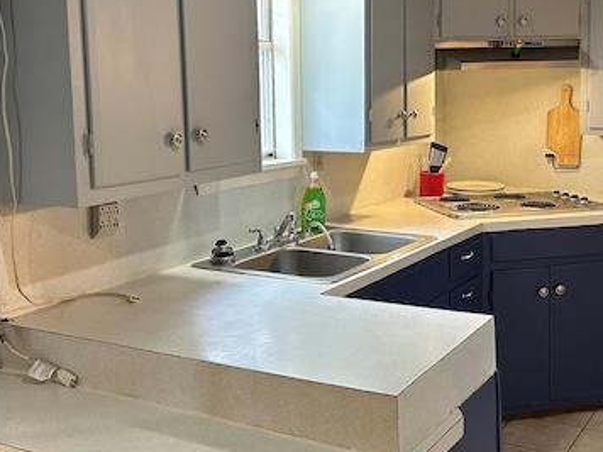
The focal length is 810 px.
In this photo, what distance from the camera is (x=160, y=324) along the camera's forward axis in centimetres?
213

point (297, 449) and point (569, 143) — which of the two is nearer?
point (297, 449)

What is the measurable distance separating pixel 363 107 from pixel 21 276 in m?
1.56

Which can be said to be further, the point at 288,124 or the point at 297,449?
the point at 288,124

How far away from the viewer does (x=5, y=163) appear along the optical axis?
6.75ft

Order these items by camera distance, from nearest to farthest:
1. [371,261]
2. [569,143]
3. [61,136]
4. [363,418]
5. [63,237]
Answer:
[363,418]
[61,136]
[63,237]
[371,261]
[569,143]

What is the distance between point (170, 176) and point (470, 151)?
2638mm

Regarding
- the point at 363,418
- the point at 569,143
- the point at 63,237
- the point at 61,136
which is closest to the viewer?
the point at 363,418

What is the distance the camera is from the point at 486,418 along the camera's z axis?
212 centimetres

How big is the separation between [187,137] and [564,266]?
2.07m

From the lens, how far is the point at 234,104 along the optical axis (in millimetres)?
2452

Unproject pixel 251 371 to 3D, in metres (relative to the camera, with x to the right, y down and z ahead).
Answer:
(-0.11, 0.31, 1.78)

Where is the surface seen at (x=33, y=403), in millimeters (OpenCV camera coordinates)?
(-626, 413, 1952)

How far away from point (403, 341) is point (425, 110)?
2039mm

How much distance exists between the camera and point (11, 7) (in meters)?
1.98

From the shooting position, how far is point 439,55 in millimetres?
3853

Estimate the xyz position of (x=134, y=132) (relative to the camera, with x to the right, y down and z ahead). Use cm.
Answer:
(-43, -24, 210)

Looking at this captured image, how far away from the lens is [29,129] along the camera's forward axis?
6.60 feet

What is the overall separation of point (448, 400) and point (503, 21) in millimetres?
2486

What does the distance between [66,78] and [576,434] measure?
8.95 feet

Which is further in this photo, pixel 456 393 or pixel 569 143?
pixel 569 143

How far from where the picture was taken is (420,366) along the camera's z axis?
5.75 ft

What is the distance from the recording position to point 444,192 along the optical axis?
13.8ft
